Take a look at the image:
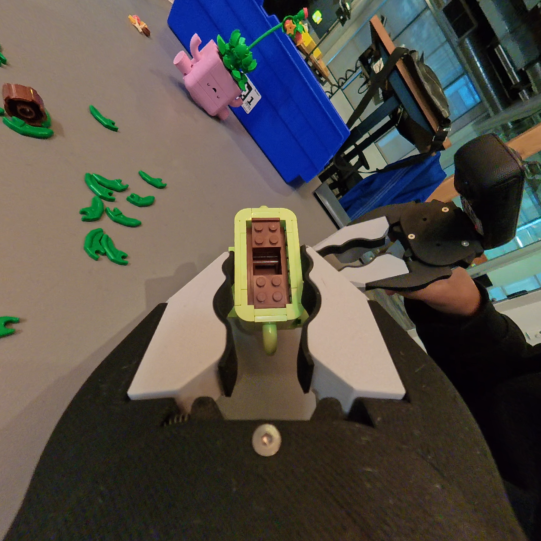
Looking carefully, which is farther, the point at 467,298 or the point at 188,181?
the point at 467,298

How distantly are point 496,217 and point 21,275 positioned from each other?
0.946 feet

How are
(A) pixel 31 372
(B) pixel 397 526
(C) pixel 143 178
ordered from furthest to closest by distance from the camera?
(C) pixel 143 178, (A) pixel 31 372, (B) pixel 397 526

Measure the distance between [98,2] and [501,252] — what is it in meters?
5.93

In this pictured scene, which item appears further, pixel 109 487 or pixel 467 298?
pixel 467 298

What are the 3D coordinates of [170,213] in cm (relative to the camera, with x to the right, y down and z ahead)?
(-7.4, -4.2, 17.9)

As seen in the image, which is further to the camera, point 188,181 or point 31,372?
point 188,181

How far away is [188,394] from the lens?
0.205 ft

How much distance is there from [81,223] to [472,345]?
1.272 ft

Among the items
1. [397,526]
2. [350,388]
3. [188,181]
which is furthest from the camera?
[188,181]

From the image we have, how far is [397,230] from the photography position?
247 millimetres

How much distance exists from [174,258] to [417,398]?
0.15 metres

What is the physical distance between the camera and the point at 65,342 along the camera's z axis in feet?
0.33

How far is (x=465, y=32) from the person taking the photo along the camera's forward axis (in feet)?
13.32

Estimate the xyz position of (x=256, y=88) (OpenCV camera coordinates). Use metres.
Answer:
(-0.019, -0.246, 0.334)

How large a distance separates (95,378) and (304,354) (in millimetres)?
61

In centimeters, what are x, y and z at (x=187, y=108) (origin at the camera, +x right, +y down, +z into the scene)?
(-9.1, -17.8, 27.0)

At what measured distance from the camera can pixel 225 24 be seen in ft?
1.01

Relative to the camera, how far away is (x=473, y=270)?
10.695ft

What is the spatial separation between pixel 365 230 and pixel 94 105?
251 mm

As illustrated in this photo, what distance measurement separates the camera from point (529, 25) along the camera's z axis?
3.26 metres

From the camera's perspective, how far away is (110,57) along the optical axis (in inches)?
8.38

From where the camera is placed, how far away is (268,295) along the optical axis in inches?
4.85
